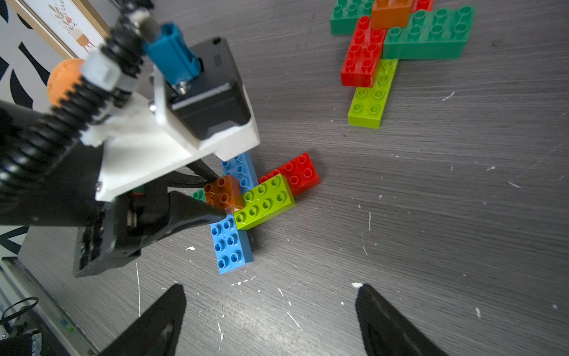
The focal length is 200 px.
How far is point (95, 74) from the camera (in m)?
0.069
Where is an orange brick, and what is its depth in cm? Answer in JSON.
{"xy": [224, 197], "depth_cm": 19.4}
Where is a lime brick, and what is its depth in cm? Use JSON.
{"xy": [370, 98], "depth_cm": 20.4}
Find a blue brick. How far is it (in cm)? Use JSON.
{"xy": [232, 247], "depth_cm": 20.0}
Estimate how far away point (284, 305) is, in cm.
20.7
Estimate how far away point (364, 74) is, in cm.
19.4
